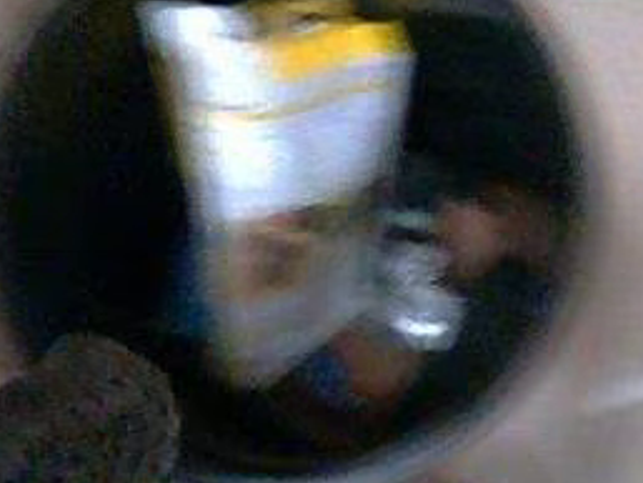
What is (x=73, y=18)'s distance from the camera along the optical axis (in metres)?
0.466

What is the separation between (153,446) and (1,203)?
370 mm

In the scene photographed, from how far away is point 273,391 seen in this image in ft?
2.000

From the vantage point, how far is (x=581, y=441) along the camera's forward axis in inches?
24.55

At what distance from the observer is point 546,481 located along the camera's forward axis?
624 millimetres

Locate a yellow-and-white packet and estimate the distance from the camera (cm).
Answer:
(278, 138), 48.8 cm

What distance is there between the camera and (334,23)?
18.84 inches

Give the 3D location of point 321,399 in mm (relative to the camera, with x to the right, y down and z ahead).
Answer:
(-1, 94, 607)

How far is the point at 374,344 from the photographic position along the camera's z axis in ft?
1.990

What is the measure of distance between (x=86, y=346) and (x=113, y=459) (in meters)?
0.015

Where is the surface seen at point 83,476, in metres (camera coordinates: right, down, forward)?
(-0.019, 0.019, 0.084)

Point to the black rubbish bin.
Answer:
(63,241)

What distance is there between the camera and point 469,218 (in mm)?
599

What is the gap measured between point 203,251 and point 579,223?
0.643 ft

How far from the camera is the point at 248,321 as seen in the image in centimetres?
56.0

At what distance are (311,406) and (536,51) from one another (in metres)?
0.274
